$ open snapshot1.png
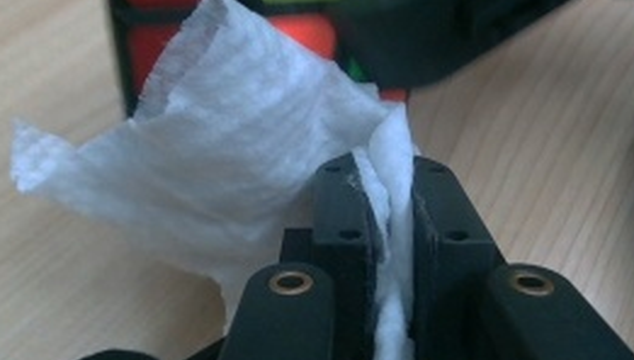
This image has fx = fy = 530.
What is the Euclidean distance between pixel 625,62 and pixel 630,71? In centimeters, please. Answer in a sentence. In the real scene, pixel 625,62 and pixel 630,71 are separated by 0.6 cm, point to point.
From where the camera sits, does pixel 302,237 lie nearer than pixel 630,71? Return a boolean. true
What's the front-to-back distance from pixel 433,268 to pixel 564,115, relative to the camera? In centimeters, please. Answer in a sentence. The front-to-back separation from pixel 433,268 back to pixel 564,115 is 12.4 cm.
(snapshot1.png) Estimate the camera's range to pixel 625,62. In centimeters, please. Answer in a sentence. Measured from the camera, pixel 625,62 is 22.1 cm away.
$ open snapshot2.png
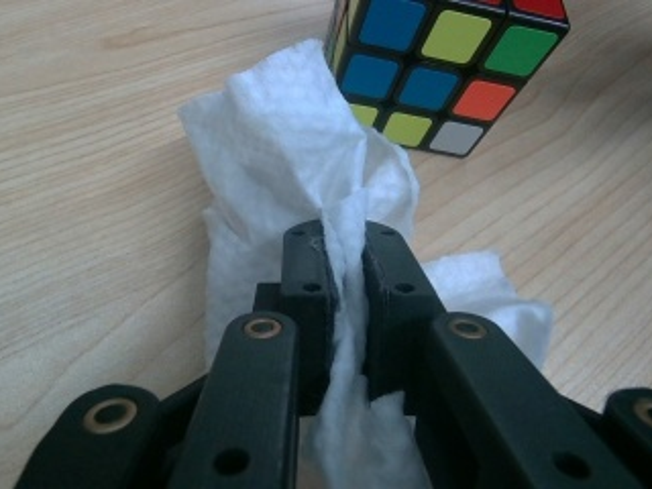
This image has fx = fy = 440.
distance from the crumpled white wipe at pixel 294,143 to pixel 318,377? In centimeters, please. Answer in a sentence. The crumpled white wipe at pixel 294,143 and pixel 318,377 are 4.8 cm apart.
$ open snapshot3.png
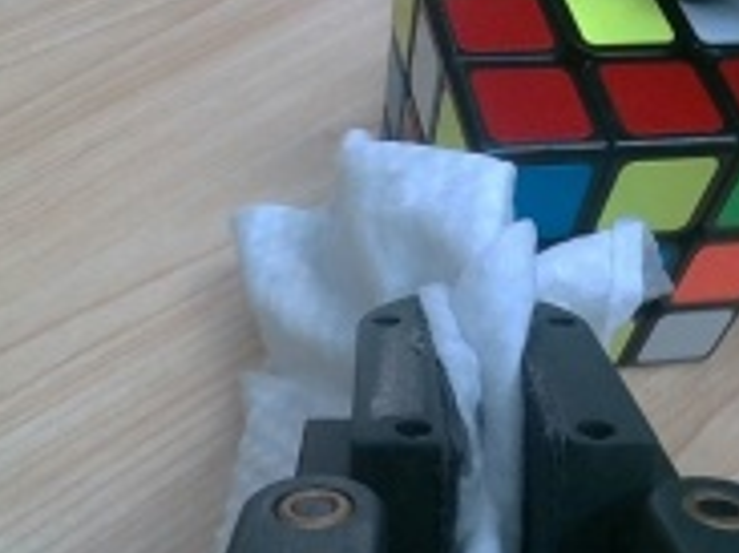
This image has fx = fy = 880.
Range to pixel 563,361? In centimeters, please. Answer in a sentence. Looking through the camera, pixel 563,361 is about 8.8 cm away.
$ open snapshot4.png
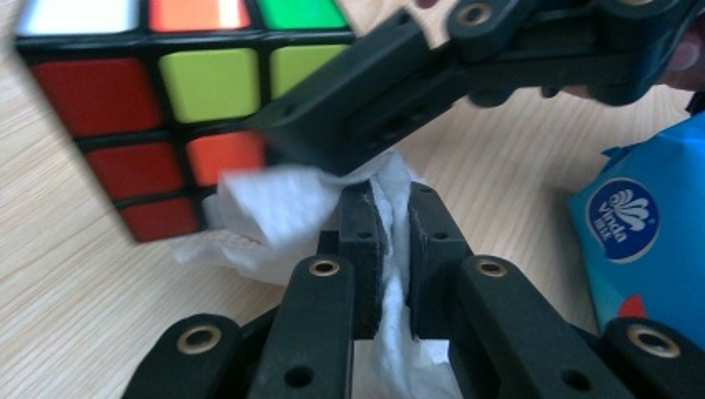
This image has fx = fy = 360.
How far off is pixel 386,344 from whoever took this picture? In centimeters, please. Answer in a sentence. The distance between the lens and pixel 386,344 is 9.2 cm.
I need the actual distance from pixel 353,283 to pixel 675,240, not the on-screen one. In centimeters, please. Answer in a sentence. The distance separating pixel 353,283 and pixel 675,240 is roughly 11.5 cm.
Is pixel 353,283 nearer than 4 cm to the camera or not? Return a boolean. false
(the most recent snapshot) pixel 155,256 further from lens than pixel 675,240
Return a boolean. true
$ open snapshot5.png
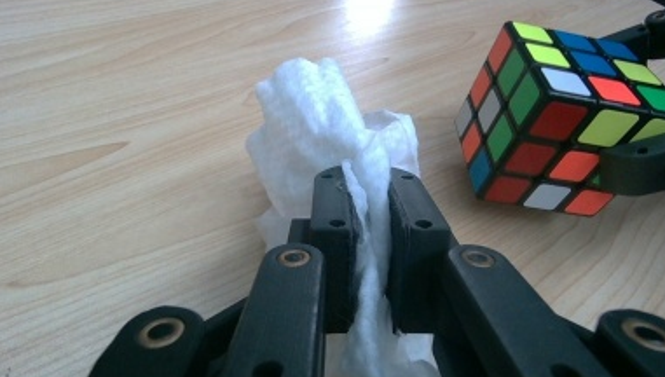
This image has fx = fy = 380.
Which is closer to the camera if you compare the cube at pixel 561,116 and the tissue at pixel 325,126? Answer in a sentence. Of the cube at pixel 561,116 and the tissue at pixel 325,126, the lower depth value goes to the tissue.
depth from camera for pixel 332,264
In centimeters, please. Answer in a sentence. Seen from the camera, pixel 332,264 lies at a depth of 7.7 cm.
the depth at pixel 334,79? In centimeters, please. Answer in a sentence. The z-distance from the camera to pixel 334,79 is 11.5 cm.
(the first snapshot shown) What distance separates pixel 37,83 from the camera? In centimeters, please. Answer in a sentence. Measured from the camera, pixel 37,83 is 18.4 cm away.
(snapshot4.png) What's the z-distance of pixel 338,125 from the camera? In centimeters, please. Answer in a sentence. From the lens, pixel 338,125 is about 6.2 cm away.
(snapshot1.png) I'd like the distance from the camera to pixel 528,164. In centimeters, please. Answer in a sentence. The distance from the camera to pixel 528,164 is 18.5 cm.
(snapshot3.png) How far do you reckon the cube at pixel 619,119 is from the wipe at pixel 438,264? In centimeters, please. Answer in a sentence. The real-world distance between the cube at pixel 619,119 and the wipe at pixel 438,264 is approximately 2.9 cm.
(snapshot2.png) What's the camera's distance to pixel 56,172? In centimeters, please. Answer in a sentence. The camera's distance to pixel 56,172 comes out to 12.9 cm.
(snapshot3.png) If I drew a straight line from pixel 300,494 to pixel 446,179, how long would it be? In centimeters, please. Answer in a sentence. The estimated distance from pixel 446,179 to pixel 300,494 is 4.3 cm.
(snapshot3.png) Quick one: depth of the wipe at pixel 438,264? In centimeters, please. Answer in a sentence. The wipe at pixel 438,264 sits 10.0 cm from the camera.
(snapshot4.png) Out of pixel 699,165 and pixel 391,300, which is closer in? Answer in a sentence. From the camera's viewpoint, the closer of pixel 699,165 and pixel 391,300 is pixel 391,300.
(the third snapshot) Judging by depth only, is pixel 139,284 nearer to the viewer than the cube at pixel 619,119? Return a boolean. false
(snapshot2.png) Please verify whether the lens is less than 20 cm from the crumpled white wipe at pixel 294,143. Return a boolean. true
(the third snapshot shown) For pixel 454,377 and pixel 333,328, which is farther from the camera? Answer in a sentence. Between pixel 454,377 and pixel 333,328, the one lying at greater depth is pixel 333,328.
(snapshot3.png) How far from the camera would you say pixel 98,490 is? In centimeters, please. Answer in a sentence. The range from the camera to pixel 98,490 is 14.1 cm.
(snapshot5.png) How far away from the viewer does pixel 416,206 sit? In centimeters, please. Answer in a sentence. The camera's distance to pixel 416,206 comes out to 8.4 cm.
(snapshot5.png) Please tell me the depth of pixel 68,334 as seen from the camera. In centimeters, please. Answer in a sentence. From the lens, pixel 68,334 is about 12.7 cm away.
